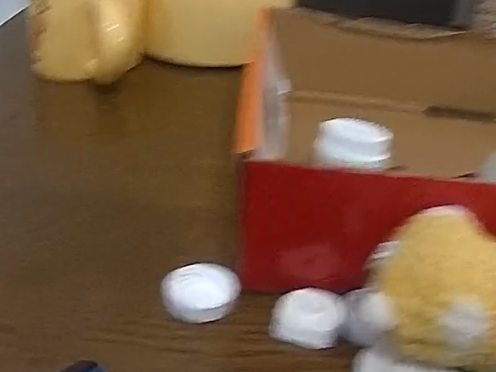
Input: If you spun the picture half a turn, which of the yellow mug or the white cap at (x=199, y=292) would sit lower in the frame?
Options: the yellow mug | the white cap
Output: the yellow mug
Input: If someone wrote a minus sign in front of their answer for the length of the yellow mug minus the length of the white cap at (x=199, y=292), did they err?
Options: no | yes
Output: yes
Input: When rendering a z-buffer whose values increase with distance from the camera, which has the smaller value, the white cap at (x=199, y=292) or the yellow mug?
Options: the white cap | the yellow mug
Output: the white cap
Input: If you spun the picture half a turn, which of the yellow mug or the white cap at (x=199, y=292) would sit higher in the frame?
Options: the white cap | the yellow mug
Output: the white cap
Input: If both were equally far from the lens, would the yellow mug block more of the view behind it than the white cap at (x=199, y=292)?
Options: yes | no
Output: yes
Input: Does hugging the right side of the frame give less or more clearance from the yellow mug than hugging the left side?
Options: less | more
Output: more
